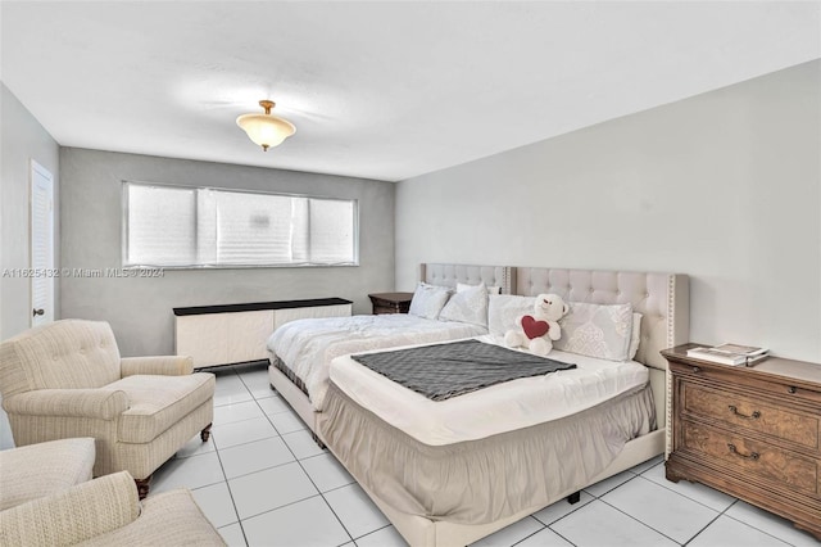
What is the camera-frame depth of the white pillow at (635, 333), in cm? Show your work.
Edge pixels: (638, 312), (633, 359)
Physical span parallel to the image plane ≈ 33.4 cm
Apparent span = √((638 − 633)² + (359 − 312)²) = 47 px
Focal length ≈ 410 px
Distance from the camera = focal length × physical span / apparent span = 410 × 33.4 / 47 = 291.4 cm
